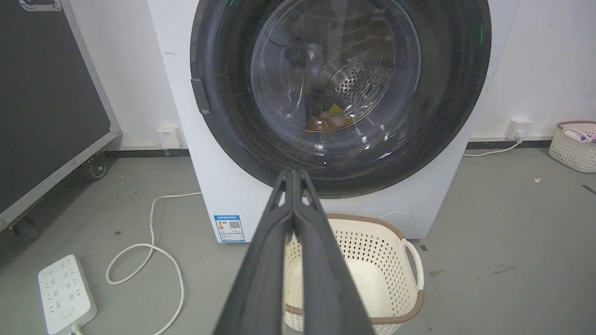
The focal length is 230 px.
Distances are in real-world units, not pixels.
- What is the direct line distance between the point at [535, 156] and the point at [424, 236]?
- 35.3 inches
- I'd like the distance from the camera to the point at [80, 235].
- 29.4 inches
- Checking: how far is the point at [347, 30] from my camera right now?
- 15.6 inches
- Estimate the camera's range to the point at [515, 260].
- 24.4 inches
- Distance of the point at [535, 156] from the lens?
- 40.9 inches
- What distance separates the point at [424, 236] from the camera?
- 25.8 inches
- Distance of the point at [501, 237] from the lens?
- 27.1 inches
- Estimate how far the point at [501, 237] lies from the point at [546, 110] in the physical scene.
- 31.2 inches
